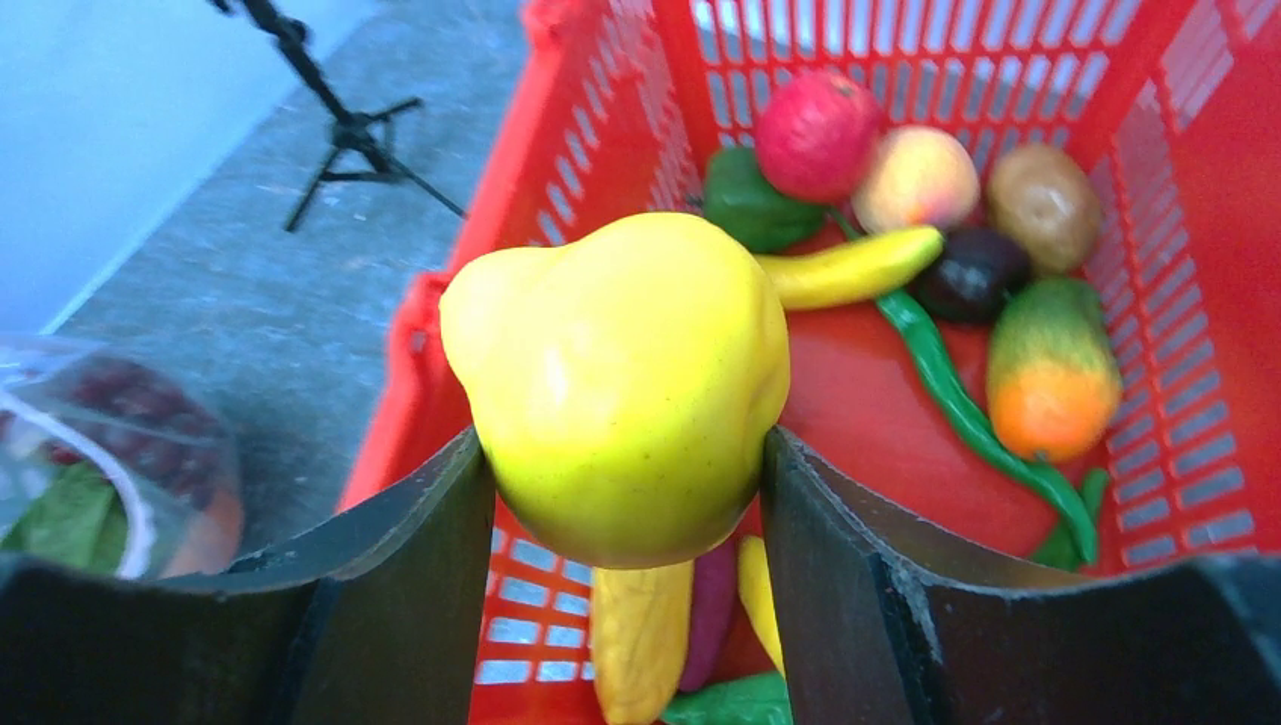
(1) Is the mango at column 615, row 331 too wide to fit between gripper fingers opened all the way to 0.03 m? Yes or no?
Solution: yes
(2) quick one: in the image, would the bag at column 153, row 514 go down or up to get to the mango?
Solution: up
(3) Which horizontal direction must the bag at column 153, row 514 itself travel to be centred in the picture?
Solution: right
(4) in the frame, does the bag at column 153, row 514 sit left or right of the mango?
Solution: left
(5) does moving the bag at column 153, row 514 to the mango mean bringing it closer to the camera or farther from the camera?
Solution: closer
